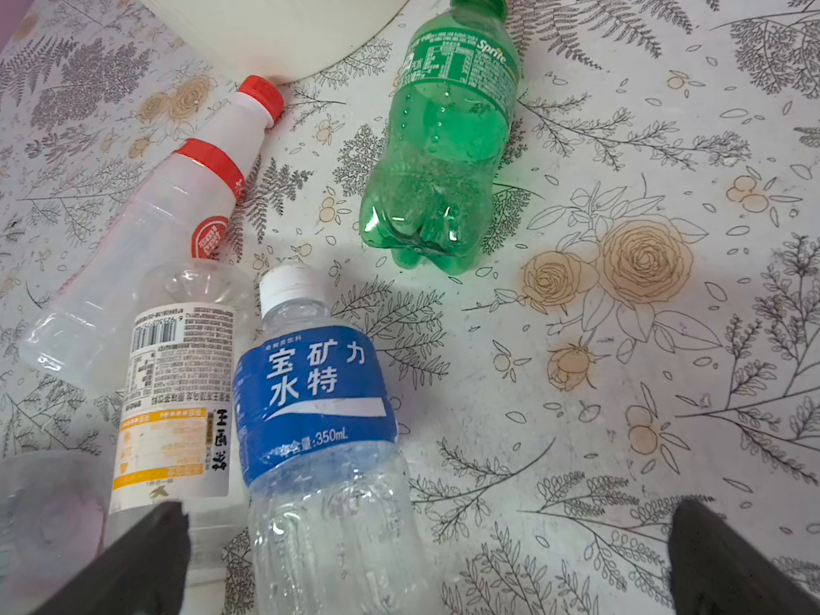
The gripper, to aim squarely at the Pocari Sweat bottle at pixel (346, 590), must move in the image down.
From the fingertips, the distance to the green soda bottle at pixel (425, 217) comes to 13.8 cm.
The lateral shift required before the jaws line up with the Pocari Sweat bottle at pixel (346, 590) is 2.5 cm left.
Only counting the approach direction, the Pocari Sweat bottle at pixel (346, 590) is forward of the fingertip plane by 3.5 cm.
